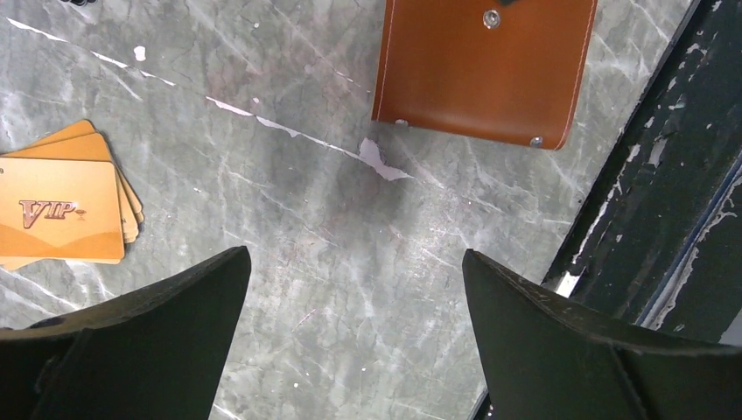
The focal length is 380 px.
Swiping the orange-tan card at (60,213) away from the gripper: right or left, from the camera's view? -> left
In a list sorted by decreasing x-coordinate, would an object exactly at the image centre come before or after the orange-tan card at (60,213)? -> before
